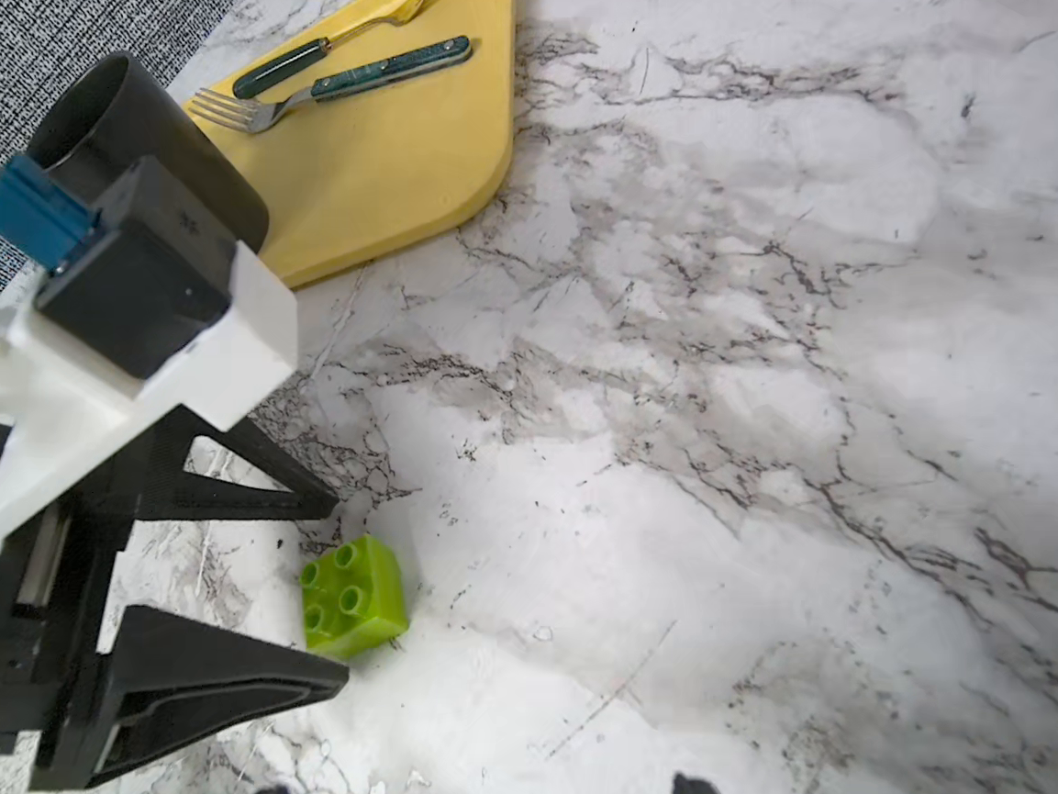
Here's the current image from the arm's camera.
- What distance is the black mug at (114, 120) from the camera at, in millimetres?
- 296 millimetres.
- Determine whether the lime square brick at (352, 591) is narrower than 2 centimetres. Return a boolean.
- False
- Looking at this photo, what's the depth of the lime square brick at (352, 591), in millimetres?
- 220 millimetres.
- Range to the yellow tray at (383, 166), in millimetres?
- 342 millimetres.
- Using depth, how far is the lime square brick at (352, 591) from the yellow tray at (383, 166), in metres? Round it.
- 0.23 metres.
